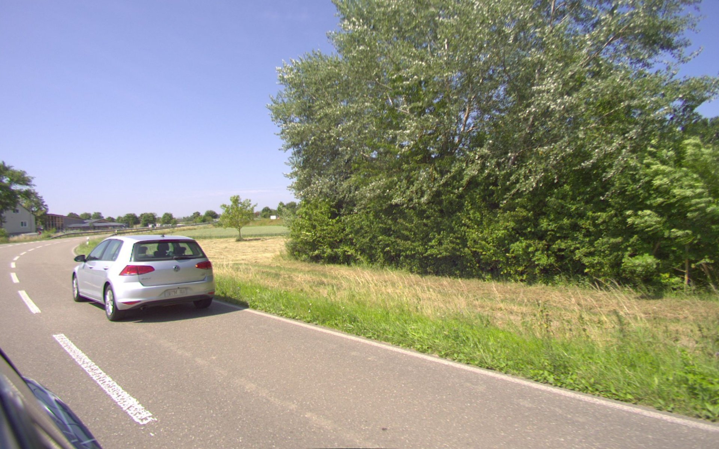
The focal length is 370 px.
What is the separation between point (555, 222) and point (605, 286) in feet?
8.33

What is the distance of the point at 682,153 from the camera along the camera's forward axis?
32.6 feet

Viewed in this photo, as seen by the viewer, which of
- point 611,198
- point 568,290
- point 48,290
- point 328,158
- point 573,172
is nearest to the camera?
point 48,290

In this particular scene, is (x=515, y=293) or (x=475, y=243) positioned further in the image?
(x=475, y=243)

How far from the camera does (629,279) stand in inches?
447

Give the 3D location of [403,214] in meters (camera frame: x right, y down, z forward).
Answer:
(2.12, -0.37, 16.16)

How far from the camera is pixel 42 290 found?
9.60 metres

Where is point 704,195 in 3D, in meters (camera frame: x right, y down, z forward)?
(8.70, -0.66, 9.27)

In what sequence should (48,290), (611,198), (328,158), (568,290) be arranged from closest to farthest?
(48,290), (611,198), (568,290), (328,158)

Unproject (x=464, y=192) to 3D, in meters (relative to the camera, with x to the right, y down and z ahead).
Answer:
(4.27, -1.16, 14.40)

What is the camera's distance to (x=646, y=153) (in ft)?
33.0

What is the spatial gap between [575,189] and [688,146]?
2.74 meters

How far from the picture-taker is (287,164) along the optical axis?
861 inches

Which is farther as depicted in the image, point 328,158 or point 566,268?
point 328,158

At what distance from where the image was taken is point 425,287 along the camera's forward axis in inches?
543

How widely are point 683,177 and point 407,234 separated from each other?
8569 mm

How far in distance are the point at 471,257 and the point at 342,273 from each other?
245 inches

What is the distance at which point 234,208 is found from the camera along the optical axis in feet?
173

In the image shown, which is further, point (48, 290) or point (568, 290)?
point (568, 290)

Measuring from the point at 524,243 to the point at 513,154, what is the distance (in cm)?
344

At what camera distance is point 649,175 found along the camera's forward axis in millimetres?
9922

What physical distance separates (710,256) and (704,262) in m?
0.75

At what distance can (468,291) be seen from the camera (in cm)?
1281
